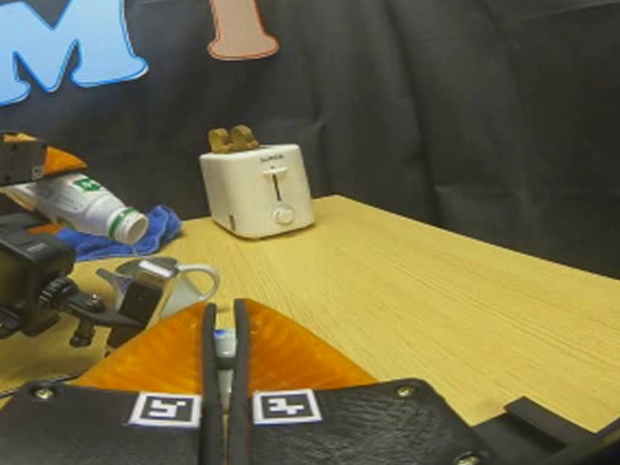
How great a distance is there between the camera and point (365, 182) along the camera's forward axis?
0.866m

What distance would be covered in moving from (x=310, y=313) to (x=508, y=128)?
571 mm

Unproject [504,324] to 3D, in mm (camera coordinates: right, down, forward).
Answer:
(154, 85, 273)

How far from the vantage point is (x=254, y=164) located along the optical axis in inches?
21.94

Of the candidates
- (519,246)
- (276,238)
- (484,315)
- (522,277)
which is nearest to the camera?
(484,315)

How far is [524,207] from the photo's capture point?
0.691 metres

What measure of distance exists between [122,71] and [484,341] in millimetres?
776

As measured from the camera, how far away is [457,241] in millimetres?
468

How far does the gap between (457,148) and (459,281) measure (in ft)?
1.557

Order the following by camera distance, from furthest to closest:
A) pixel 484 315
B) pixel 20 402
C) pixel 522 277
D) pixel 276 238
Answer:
pixel 276 238, pixel 522 277, pixel 484 315, pixel 20 402

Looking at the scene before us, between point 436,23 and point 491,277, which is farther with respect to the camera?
point 436,23

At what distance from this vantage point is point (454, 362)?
0.242 meters

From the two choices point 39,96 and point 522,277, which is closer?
point 522,277

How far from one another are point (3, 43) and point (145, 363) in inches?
34.71

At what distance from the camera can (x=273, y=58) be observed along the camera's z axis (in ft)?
2.528

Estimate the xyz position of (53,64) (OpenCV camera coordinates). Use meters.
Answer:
(-0.505, -0.375, 0.596)

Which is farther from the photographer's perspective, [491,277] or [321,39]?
[321,39]

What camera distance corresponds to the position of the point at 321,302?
0.365 m

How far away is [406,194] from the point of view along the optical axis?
33.03 inches

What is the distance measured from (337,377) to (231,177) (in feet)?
1.664

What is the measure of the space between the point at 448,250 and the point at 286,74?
57.5 centimetres

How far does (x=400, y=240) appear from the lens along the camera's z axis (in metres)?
0.508

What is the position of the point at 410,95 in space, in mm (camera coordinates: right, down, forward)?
(227, -312, 775)
